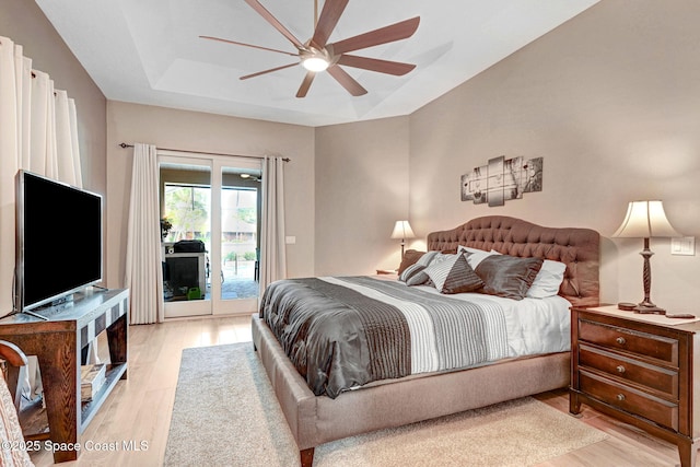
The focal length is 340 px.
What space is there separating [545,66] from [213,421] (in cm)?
402

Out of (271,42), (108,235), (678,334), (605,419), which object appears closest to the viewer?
(678,334)

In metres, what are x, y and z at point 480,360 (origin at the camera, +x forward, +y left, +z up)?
(2.20, -0.84, -0.82)

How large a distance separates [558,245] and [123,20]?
13.8ft

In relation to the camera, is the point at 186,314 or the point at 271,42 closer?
the point at 271,42

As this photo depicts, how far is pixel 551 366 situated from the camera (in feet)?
8.10

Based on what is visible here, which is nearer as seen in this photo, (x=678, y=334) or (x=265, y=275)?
(x=678, y=334)

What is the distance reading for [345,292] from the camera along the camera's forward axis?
2705mm

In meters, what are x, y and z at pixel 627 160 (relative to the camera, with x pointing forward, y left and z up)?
(2.61, -2.11, 0.56)

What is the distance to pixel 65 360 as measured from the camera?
71.7 inches

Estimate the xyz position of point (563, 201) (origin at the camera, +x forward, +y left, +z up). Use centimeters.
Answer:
(306, -191, 28)

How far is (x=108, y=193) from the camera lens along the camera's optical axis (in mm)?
4488

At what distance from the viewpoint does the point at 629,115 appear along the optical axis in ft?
8.52

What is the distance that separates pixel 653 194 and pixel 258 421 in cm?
315

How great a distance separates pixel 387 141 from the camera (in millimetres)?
5395

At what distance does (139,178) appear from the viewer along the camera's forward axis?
4523 millimetres

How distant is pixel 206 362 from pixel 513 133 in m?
3.81

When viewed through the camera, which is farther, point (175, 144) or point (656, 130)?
point (175, 144)

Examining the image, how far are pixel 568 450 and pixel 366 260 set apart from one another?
3.68 metres

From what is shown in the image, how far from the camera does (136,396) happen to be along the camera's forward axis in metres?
2.56

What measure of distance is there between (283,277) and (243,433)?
319cm

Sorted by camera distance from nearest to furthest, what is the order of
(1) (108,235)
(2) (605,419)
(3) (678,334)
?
(3) (678,334)
(2) (605,419)
(1) (108,235)

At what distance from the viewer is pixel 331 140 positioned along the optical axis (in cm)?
545
